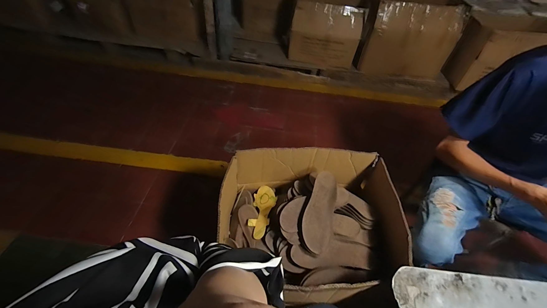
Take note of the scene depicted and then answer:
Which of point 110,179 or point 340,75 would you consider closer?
point 110,179

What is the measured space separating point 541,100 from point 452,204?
1.104 ft

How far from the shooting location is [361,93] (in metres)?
1.984

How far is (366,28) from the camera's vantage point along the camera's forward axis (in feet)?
5.570

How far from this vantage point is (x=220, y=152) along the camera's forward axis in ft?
4.485

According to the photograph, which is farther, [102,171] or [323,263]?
[102,171]

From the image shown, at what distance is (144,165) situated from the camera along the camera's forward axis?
1270mm

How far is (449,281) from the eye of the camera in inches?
21.01

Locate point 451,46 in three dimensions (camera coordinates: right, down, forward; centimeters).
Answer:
(124.6, -75.3, 167.1)

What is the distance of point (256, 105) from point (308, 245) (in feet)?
3.875

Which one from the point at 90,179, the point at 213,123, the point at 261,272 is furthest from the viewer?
the point at 213,123

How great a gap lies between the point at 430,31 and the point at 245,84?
135.7 centimetres

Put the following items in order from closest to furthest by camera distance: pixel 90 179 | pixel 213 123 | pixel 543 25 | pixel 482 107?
1. pixel 482 107
2. pixel 90 179
3. pixel 213 123
4. pixel 543 25

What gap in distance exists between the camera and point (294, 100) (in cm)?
174.0

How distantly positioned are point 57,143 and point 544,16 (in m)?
3.416

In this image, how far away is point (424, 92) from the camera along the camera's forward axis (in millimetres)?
1852

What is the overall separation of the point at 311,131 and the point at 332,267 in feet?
3.119

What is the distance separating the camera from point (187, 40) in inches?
73.16

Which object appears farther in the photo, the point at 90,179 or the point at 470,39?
the point at 470,39

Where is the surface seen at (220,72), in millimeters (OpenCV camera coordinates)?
(-436, -665, 1951)

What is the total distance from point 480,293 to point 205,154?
3.995ft

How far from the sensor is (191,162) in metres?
1.311

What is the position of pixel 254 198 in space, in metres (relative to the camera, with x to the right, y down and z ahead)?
(-0.076, 0.175, 0.932)
